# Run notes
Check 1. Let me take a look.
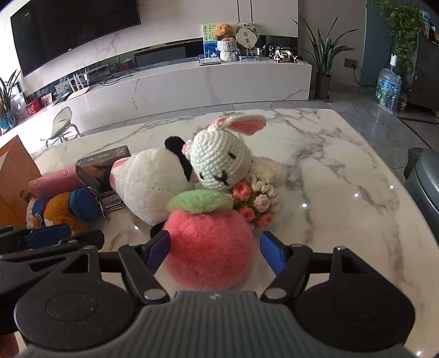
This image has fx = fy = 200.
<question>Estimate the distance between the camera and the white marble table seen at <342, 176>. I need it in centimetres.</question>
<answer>27.1 centimetres.</answer>
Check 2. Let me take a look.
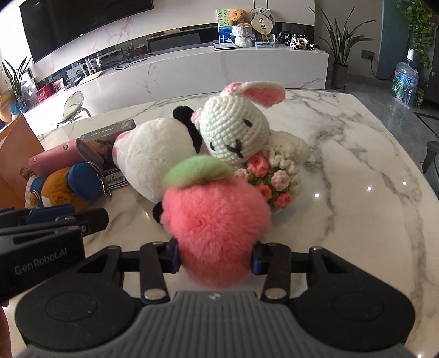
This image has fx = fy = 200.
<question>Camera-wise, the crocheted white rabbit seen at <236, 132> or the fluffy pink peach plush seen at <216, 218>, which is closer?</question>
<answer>The fluffy pink peach plush.</answer>
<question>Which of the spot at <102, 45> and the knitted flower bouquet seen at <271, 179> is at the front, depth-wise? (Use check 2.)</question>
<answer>The knitted flower bouquet seen at <271, 179>.</answer>
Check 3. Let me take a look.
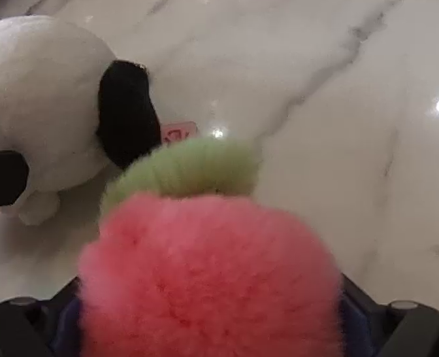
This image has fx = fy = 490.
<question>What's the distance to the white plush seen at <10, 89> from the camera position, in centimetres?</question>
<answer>15.1 centimetres.</answer>
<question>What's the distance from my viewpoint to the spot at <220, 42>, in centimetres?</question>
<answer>24.3 centimetres.</answer>
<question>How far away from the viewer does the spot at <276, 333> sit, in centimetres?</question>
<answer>9.9 centimetres.</answer>
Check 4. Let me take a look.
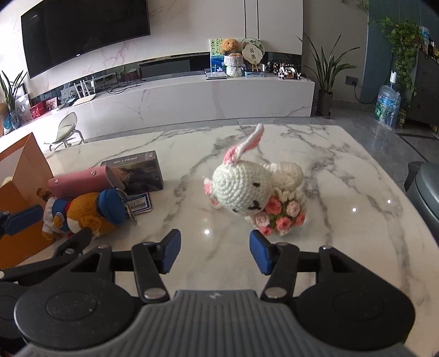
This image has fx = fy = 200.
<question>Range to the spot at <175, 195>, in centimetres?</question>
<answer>29.6 centimetres.</answer>
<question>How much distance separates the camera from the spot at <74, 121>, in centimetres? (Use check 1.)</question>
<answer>130.0 centimetres.</answer>
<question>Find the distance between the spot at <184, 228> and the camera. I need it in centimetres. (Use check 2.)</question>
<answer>10.5 centimetres.</answer>
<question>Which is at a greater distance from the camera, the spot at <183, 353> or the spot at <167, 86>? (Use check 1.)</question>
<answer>The spot at <167, 86>.</answer>
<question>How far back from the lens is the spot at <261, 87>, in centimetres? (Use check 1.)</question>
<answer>133.2 centimetres.</answer>
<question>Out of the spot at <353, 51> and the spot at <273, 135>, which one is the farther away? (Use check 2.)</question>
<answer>The spot at <353, 51>.</answer>
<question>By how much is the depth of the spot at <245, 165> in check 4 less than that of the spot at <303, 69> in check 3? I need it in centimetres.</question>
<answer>4.2 centimetres.</answer>
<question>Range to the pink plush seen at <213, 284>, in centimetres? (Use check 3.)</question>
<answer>10.1 centimetres.</answer>
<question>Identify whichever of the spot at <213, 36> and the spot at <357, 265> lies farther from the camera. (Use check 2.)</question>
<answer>The spot at <213, 36>.</answer>
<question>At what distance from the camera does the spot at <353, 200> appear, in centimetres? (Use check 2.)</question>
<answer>19.4 centimetres.</answer>
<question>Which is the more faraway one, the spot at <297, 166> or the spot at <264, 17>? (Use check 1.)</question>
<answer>The spot at <264, 17>.</answer>
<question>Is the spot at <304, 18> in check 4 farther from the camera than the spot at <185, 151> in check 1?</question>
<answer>Yep.</answer>
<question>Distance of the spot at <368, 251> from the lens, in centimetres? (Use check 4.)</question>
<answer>20.0 centimetres.</answer>
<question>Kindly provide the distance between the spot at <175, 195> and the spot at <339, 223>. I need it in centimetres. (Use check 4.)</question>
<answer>23.6 centimetres.</answer>
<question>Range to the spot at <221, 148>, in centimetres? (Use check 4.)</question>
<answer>38.6 centimetres.</answer>
